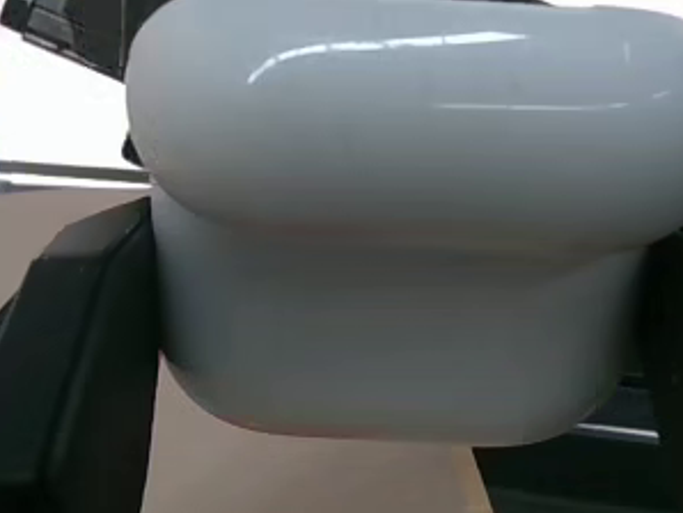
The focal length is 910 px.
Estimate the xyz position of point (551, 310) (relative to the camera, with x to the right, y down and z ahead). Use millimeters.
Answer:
(21, 5, 91)

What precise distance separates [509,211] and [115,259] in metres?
0.037

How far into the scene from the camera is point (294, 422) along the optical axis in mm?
97

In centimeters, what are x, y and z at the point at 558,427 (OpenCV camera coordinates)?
(2.3, 1.8, 9.9)

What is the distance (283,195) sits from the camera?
0.077 m

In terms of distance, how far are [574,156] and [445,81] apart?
1.2 centimetres

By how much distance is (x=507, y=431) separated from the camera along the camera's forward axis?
0.098m

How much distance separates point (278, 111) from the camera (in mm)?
74

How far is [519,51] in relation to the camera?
0.076 meters

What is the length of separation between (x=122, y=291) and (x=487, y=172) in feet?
0.113

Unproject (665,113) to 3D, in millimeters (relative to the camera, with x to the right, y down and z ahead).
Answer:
(27, -12, 76)

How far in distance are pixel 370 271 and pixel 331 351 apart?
0.010 metres

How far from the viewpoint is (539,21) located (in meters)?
0.078

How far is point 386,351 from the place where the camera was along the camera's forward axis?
0.305ft

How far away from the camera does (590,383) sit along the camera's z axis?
98 mm

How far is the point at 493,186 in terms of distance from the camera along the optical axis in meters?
0.076
